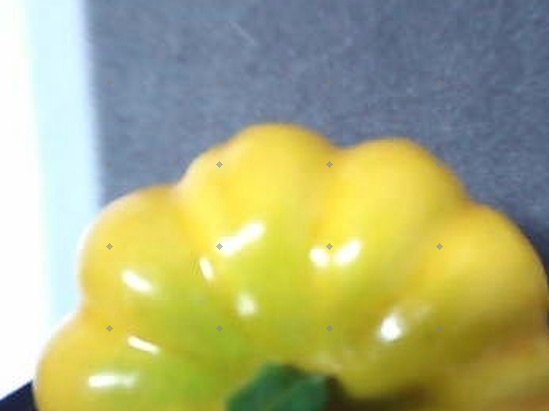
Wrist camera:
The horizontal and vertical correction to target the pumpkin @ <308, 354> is 0.1cm to the left and 2.2cm up.
